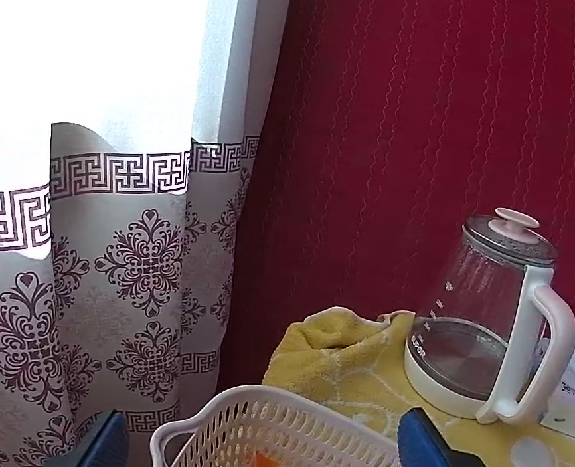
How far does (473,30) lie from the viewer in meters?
0.762

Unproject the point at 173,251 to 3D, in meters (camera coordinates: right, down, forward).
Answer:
(-0.150, 0.021, 0.526)

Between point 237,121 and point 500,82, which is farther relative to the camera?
point 500,82

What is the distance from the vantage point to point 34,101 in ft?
0.868

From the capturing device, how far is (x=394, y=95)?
81.7cm

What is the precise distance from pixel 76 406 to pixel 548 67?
1113 millimetres

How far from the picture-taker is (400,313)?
19.51 inches

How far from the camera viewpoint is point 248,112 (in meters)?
0.764

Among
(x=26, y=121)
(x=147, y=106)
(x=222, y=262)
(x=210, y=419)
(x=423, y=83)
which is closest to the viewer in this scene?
(x=210, y=419)

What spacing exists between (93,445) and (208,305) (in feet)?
2.184

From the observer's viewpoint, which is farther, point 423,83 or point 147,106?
point 423,83

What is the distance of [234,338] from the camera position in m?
0.958

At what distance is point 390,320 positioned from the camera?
47.9cm

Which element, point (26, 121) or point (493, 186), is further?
point (493, 186)

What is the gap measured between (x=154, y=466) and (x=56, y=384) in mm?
220

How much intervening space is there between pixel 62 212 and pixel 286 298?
0.575 meters

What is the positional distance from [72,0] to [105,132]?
0.554ft

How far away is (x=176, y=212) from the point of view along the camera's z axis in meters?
0.514

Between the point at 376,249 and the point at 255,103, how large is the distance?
387 millimetres

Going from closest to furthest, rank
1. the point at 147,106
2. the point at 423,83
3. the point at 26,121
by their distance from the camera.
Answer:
the point at 26,121
the point at 147,106
the point at 423,83

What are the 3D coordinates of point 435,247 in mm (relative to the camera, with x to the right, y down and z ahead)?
(306, 21, 807)

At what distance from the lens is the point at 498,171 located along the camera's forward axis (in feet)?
2.504

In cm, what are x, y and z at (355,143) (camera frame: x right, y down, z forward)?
(14.3, -19.2, 84.5)
